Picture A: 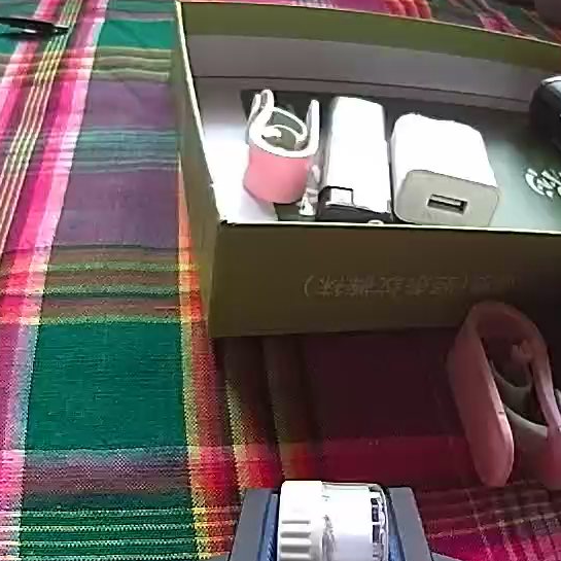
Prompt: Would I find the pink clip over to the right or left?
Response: right

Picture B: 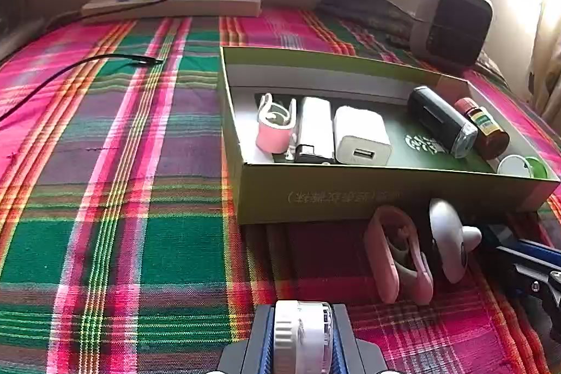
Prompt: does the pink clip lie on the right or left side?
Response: right

